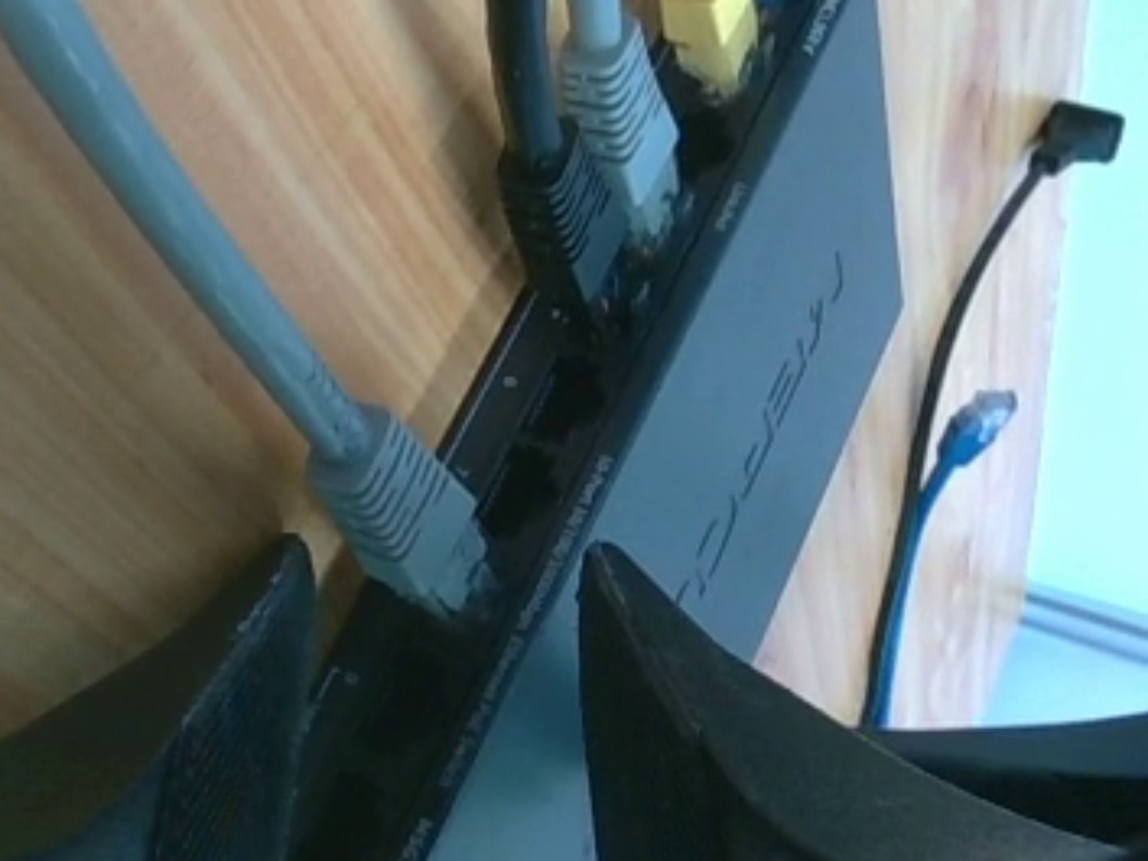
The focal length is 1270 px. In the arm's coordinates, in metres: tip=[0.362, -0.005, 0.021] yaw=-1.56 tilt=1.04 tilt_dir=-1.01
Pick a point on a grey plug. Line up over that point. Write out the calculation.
Grey plug: pixel (401, 511)
Going straight down, the gripper lands at: (437, 586)
Gap right in the picture ≈ -0.007 m
Gap up in the picture ≈ 0.013 m
Picture right, in the arm's axes = (cos(yaw), sin(yaw)) = (cos(-1.56), sin(-1.56)) = (0.011, -1.000)
Picture up, in the arm's axes = (-sin(yaw), cos(yaw)) = (1.000, 0.011)
Move = gap right · picture right + gap up · picture up = -0.007 · (0.011, -1.000) + 0.013 · (1.000, 0.011) = (0.013, 0.007) m
New position = tip + move = (0.362, -0.005) + (0.013, 0.007) = (0.375, 0.002) m
Length of the move = √(0.013² + 0.007²) = 0.015 m
Lined up already (within 0.02 m)? 0.015 < 0.02, so yes
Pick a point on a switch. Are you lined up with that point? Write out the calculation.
Switch: pixel (736, 436)
Going straight down, the gripper lands at: (437, 586)
Gap right in the picture ≈ 0.069 m
Gap up in the picture ≈ -0.004 m
Picture right, in the arm's axes = (cos(yaw), sin(yaw)) = (cos(-1.56), sin(-1.56)) = (0.011, -1.000)
Picture up, in the arm's axes = (-sin(yaw), cos(yaw)) = (1.000, 0.011)
Move = gap right · picture right + gap up · picture up = 0.069 · (0.011, -1.000) + (-0.004) · (1.000, 0.011) = (-0.003, -0.069) m
New position = tip + move = (0.362, -0.005) + (-0.003, -0.069) = (0.359, -0.074) m
Length of the move = √((-0.003)² + (-0.069)²) = 0.069 m
Lined up (within 0.02 m)? 0.069 ≥ 0.02, so no
